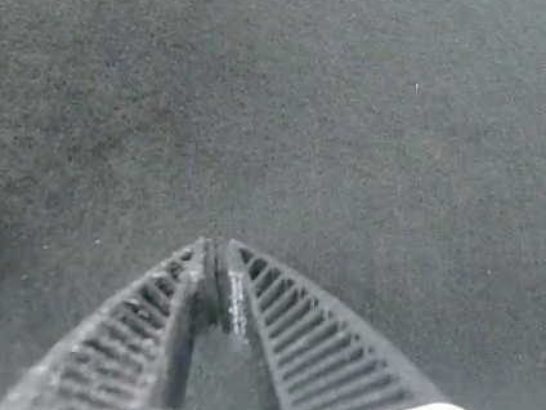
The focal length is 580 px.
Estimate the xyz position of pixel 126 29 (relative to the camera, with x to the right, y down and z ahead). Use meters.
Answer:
(-0.051, -0.062, 0.202)

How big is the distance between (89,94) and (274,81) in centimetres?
6.4

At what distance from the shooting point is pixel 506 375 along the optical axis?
186 millimetres

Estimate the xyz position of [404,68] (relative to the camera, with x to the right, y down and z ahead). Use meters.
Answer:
(0.051, -0.053, 0.225)

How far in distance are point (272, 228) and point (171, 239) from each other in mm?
32

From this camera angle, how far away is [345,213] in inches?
7.65

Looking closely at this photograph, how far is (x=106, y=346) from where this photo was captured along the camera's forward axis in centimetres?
10.1

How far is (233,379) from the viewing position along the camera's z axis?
0.536 ft

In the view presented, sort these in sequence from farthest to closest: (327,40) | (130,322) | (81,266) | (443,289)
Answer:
(327,40), (443,289), (81,266), (130,322)

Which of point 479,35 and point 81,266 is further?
point 479,35

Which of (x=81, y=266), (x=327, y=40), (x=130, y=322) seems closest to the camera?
(x=130, y=322)

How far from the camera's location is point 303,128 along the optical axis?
20.3cm

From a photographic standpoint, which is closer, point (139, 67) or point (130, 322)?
point (130, 322)

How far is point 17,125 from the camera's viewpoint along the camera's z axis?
7.02 inches

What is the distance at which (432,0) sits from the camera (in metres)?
0.244

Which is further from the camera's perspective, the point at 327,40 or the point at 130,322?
the point at 327,40

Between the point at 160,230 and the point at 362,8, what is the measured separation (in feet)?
0.410

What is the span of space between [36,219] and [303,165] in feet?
0.280

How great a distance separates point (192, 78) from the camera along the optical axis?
0.658 feet

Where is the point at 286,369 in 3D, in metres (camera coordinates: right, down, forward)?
(0.002, 0.027, 0.099)

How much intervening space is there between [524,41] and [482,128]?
0.054 meters

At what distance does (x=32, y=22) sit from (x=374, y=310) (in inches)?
5.78

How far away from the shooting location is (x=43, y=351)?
156 millimetres
